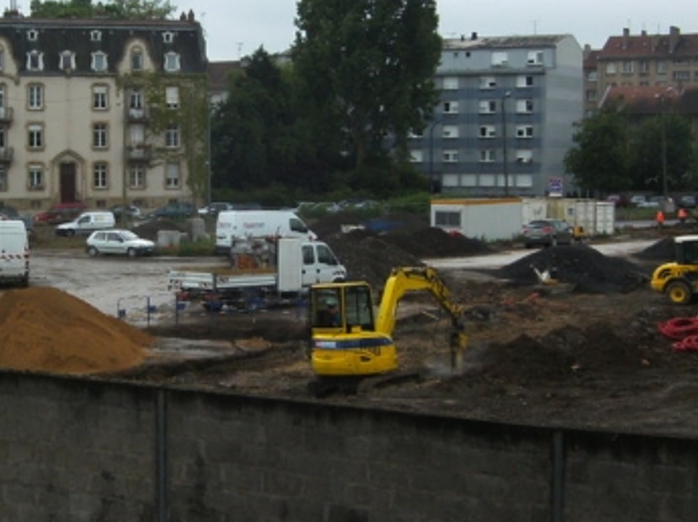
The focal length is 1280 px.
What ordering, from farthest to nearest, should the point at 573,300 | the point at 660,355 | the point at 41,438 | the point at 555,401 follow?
the point at 573,300 > the point at 660,355 > the point at 555,401 > the point at 41,438

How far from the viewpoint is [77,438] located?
10506 mm

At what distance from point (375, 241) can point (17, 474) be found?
44.4m

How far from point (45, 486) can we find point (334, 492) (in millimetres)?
2808

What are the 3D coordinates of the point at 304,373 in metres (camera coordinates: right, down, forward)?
(-0.99, 2.47, 28.35)

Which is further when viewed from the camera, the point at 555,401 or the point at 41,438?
the point at 555,401

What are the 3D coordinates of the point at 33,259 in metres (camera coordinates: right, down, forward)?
(-14.56, -0.03, 58.15)

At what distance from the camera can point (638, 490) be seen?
27.3ft

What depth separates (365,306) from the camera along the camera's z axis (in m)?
25.0

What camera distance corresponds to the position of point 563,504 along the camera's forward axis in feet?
28.0

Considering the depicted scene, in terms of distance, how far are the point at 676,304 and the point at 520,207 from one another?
99.2 feet

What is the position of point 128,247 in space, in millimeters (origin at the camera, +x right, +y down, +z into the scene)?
(-10418, -609, 59975)

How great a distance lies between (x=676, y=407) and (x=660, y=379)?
10.3 feet

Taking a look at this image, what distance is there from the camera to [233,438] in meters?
9.79

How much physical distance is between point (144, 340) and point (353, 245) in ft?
64.2

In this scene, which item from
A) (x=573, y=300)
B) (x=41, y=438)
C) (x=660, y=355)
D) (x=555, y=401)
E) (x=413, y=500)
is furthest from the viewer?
(x=573, y=300)

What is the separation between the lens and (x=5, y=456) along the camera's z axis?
10895 mm

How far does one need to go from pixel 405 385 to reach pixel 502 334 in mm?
8332

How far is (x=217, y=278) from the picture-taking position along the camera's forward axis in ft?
133

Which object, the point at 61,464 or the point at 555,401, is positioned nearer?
the point at 61,464

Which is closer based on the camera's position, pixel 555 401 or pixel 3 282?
pixel 555 401

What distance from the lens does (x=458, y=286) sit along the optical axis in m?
46.6

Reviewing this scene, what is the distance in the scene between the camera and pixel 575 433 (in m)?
8.51
